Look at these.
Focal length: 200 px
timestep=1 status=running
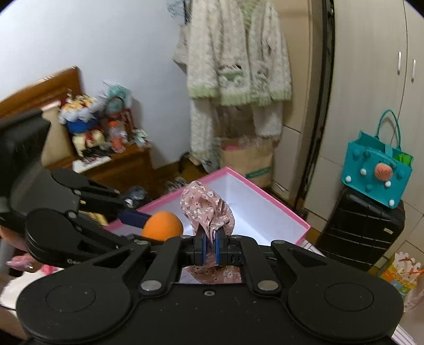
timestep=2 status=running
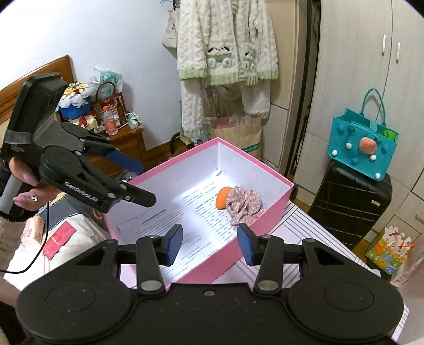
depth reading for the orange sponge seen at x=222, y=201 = 40.9 cm
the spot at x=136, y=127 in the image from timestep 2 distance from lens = 104.5 cm
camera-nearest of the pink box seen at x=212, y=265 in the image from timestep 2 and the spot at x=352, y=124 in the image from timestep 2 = the pink box seen at x=212, y=265 in the image from timestep 2
